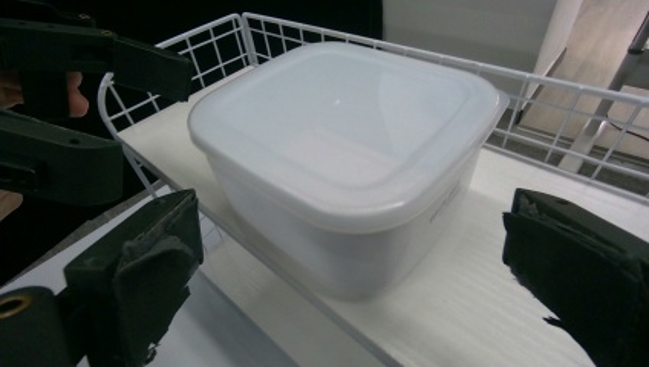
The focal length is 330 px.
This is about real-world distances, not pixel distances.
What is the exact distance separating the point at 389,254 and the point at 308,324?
9.27 inches

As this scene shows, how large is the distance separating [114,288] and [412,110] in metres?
0.133

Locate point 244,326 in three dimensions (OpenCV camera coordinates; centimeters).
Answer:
(-8.5, 15.4, 35.5)

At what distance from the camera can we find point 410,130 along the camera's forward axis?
5.57 inches

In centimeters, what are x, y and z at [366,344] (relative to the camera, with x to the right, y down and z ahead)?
(1.8, 7.0, 14.3)

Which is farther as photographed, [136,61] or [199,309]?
[199,309]

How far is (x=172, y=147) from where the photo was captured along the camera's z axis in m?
0.256

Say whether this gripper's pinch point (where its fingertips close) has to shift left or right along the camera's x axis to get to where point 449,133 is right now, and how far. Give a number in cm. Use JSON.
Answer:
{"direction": "right", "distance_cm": 4.3}

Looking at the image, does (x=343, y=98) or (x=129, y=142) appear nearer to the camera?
(x=343, y=98)

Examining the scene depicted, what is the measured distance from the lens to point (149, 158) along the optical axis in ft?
0.817

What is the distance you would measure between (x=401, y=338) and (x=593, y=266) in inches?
3.49

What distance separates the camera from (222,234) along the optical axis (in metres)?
0.432

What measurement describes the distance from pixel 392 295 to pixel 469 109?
9.1cm

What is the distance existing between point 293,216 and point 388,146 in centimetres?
4.8

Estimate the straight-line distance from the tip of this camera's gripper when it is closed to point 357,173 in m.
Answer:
0.017

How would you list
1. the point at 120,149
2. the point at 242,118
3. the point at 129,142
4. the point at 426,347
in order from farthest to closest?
the point at 129,142, the point at 242,118, the point at 426,347, the point at 120,149

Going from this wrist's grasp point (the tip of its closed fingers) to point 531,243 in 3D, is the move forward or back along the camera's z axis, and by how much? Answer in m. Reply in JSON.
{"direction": "back", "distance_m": 0.032}

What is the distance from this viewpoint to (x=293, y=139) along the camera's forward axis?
144 millimetres

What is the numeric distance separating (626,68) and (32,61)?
1.661 m

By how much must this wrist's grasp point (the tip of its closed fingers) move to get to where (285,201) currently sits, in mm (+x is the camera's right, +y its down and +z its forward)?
(-23, 0, 12)

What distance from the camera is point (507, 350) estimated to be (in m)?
0.131

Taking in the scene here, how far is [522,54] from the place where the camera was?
1.411 meters

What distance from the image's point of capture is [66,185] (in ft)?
0.329

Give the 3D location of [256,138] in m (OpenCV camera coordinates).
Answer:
(-0.030, -0.020, 0.147)

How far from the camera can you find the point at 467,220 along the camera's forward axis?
0.178 m

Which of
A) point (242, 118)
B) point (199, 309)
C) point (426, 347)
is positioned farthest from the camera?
point (199, 309)

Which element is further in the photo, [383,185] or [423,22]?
[423,22]
